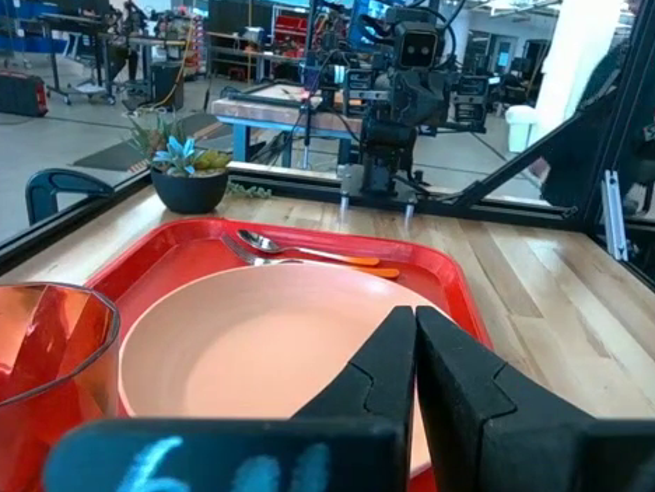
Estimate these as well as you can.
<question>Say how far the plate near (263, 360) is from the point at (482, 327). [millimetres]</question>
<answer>Around 192 millimetres.</answer>
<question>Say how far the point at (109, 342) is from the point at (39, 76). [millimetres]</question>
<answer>Around 5516 millimetres.</answer>
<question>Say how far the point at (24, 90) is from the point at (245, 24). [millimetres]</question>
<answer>Around 2194 millimetres.</answer>
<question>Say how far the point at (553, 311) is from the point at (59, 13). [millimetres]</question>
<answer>Around 5720 millimetres.</answer>
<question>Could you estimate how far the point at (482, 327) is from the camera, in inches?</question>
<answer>Close to 15.6 inches.</answer>
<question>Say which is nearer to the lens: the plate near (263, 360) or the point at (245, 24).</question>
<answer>That's the plate near (263, 360).</answer>
